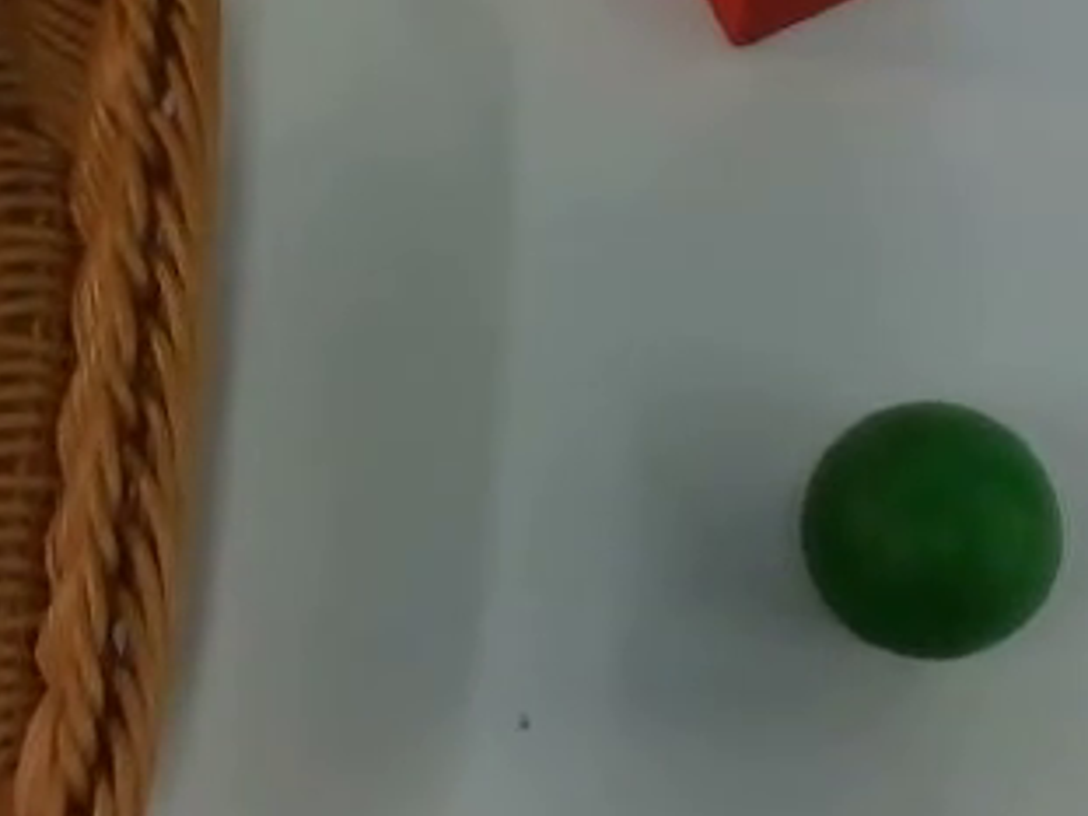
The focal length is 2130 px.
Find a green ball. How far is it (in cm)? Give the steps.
Pixel: (928, 513)
Edge pixels: (802, 530), (1061, 530)
Size in pixels = 1061 − 802 = 259 px
Physical size ≈ 4.3 cm
Distance from the camera = focal length × physical size ÷ size in pixels = 2130 × 4.3 ÷ 259 = 35.4 cm
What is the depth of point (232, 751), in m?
0.379
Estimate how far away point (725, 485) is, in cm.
39.4
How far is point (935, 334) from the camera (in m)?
0.403
